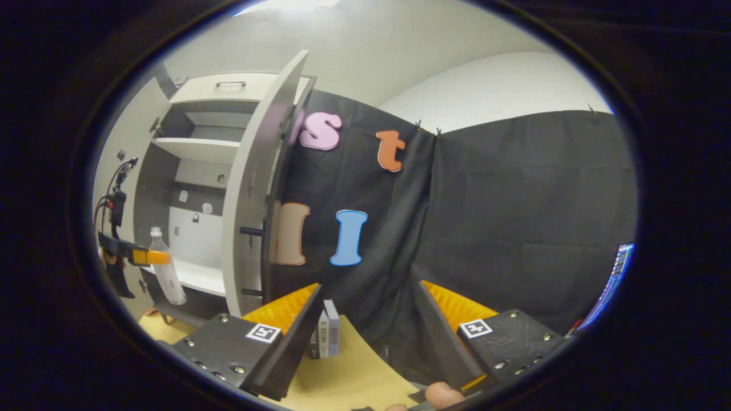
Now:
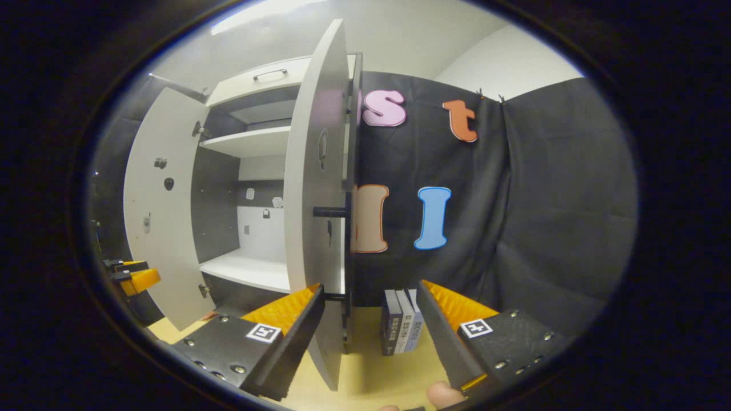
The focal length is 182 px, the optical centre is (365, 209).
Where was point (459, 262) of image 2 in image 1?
[373, 279]
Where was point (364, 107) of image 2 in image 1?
[303, 127]
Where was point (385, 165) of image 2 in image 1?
[309, 185]
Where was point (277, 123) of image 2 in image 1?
[222, 130]
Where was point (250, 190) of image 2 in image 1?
[184, 193]
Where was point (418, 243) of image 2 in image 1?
[334, 259]
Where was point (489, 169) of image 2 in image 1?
[407, 197]
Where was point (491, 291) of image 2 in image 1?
[408, 307]
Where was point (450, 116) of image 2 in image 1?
[381, 145]
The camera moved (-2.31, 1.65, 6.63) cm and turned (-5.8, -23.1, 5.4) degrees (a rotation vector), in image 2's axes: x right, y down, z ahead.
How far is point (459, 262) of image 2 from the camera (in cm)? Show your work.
Same point in image 1: (373, 279)
Lens distortion: too large to triangulate
Depth: about 72.4 cm
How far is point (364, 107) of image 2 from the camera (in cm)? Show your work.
Same point in image 1: (303, 127)
Lens distortion: too large to triangulate
Depth: about 69.2 cm
